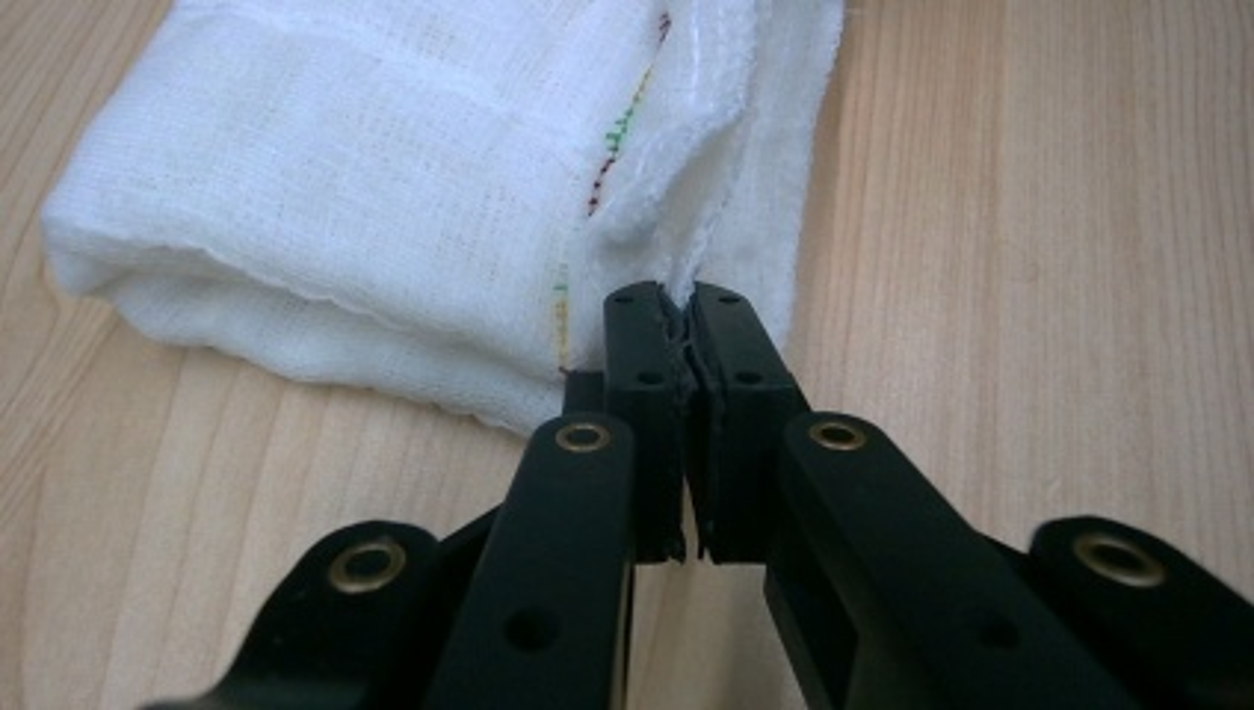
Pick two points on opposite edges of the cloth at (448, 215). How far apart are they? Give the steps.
True size ~ 13.2 cm
Opposite edges: (45, 215), (800, 215)
Size in pixels = 800 - 45 = 755 px
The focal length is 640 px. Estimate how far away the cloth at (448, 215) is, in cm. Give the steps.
Distance from the camera = focal length * true size / size in pixels = 640 * 13.2 / 755 = 11.2 cm
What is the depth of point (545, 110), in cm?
11.8
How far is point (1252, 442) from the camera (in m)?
0.112
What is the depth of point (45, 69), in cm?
16.5
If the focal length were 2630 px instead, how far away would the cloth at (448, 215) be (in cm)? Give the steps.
Distance from the camera = focal length * true size / size in pixels = 2630 * 13.2 / 755 = 46.0 cm
